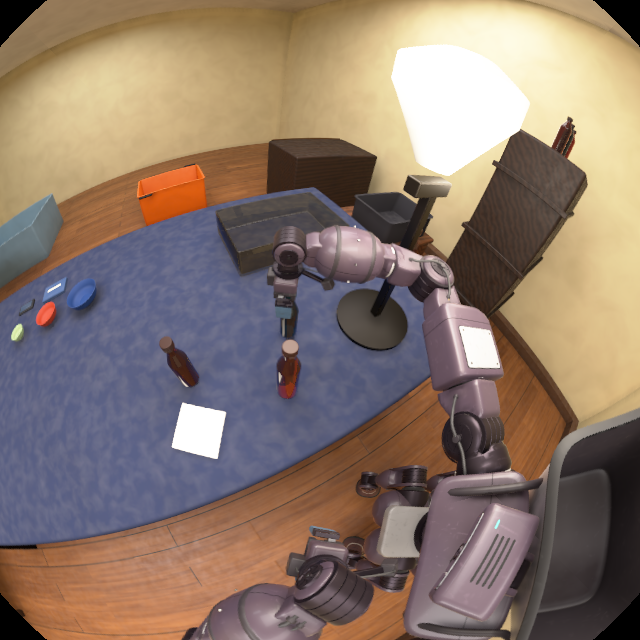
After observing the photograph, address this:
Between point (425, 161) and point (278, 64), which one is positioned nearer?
point (425, 161)

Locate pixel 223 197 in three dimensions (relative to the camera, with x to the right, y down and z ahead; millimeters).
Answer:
(-1174, -1490, 2685)

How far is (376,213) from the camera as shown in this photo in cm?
152.2

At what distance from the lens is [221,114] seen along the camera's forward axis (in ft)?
11.094

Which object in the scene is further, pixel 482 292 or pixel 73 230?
pixel 73 230

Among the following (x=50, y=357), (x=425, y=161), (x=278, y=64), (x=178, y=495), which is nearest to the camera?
(x=425, y=161)

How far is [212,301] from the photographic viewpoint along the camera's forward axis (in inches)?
32.32

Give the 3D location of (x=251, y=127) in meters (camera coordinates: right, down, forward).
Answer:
(-1.366, -3.838, 3.911)

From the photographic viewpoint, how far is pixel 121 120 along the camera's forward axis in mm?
2367

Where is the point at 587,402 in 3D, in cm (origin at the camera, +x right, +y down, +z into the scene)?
(251.2, 77.5, 132.5)

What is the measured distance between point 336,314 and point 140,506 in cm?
84.3

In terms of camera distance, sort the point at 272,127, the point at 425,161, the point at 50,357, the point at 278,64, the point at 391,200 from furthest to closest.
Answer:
the point at 272,127
the point at 278,64
the point at 391,200
the point at 50,357
the point at 425,161

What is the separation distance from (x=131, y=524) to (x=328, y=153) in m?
2.875

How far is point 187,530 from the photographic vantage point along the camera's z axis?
2.812ft

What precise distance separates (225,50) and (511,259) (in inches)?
205.27

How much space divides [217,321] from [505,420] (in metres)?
2.021

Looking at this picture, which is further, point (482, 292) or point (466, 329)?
point (482, 292)

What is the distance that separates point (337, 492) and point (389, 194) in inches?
81.38

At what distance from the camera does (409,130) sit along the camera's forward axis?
366mm

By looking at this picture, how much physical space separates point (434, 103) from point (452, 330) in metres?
0.411

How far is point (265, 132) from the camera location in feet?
13.613

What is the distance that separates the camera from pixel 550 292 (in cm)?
154.2

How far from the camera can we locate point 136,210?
94.65 inches
